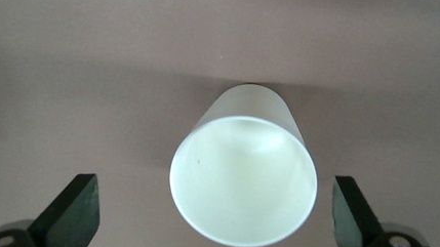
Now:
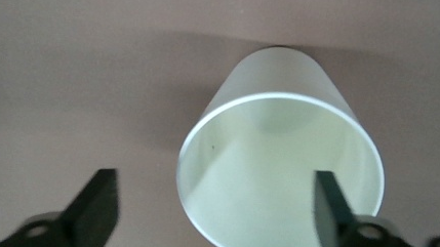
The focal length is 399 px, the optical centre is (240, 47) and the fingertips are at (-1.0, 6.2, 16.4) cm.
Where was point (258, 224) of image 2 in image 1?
[234, 220]
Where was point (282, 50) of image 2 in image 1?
[252, 86]
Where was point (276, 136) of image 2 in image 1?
[247, 155]
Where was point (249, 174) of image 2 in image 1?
[227, 183]
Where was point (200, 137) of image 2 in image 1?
[188, 152]
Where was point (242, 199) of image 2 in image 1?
[221, 201]
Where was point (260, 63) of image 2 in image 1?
[235, 95]
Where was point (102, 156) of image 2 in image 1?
[110, 174]
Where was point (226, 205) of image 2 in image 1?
[209, 205]
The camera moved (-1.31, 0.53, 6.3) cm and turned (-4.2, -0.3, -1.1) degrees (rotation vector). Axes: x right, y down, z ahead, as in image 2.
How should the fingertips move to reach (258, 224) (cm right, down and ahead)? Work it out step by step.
Same point in image 1: (234, 220)
Lens distortion: small
Corrected for the turn = (234, 220) rotated by (4.2, 0.3, 1.1) degrees = (233, 186)
Shift in y = 186 − 224 = -38 px
Pixels from centre = 186 − 47 = 139 px
Depth = (focal length × move down − pixels from centre × move ahead) ÷ shift = (399 × 0.53 − 139 × 6.3) ÷ (-38) = (211.47 − 875.7) ÷ (-38) = -664.23 ÷ (-38) = 17.5 cm
Right of the camera = (x − centre x) × depth ÷ focal length = (258 − 240) × 17.5 ÷ 399 = 0.8 cm
Down from the camera = (y − centre y) × depth ÷ focal length = (224 − 47) × 17.5 ÷ 399 = 7.8 cm
From the fingertips = (right, down, depth) − fingertips = (0.8, 7.8, 17.5) − (-1.0, 6.2, 16.4) = (1.8, 1.6, 1.1) cm
Between the fingers? maybe
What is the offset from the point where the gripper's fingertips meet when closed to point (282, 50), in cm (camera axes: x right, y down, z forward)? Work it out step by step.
Same point in image 1: (252, 86)
Lens distortion: small
Corrected for the turn = (252, 86) rotated by (4.2, 0.3, 1.1) degrees = (254, 57)
Shift in x = 254 − 282 = -28 px
Pixels from centre = 254 − 240 = 14 px
Depth = (focal length × move right − pixels from centre × move ahead) ÷ shift = (399 × (-1.31) − 14 × 6.3) ÷ (-28) = (-522.69 − 88.2) ÷ (-28) = -610.89 ÷ (-28) = 21.8 cm
Right of the camera = (x − centre x) × depth ÷ focal length = (282 − 240) × 21.8 ÷ 399 = 2.3 cm
Down from the camera = (y − centre y) × depth ÷ focal length = (50 − 47) × 21.8 ÷ 399 = 0.2 cm
From the fingertips = (right, down, depth) − fingertips = (2.3, 0.2, 21.8) − (-1.0, 6.2, 16.4) = (3.3, -6.0, 5.4) cm
Between the fingers? no
